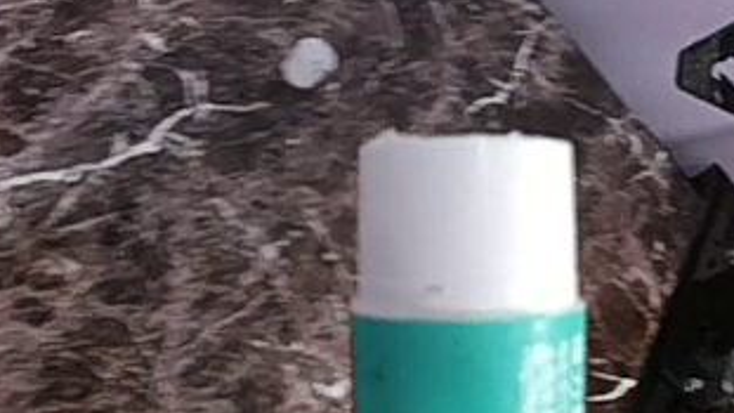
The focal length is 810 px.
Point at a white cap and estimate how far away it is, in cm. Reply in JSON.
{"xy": [466, 218], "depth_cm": 7.2}
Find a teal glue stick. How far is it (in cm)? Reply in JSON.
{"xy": [466, 307], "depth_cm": 7.1}
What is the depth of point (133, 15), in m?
0.436
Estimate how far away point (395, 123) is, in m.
0.535
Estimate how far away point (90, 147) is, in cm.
37.8
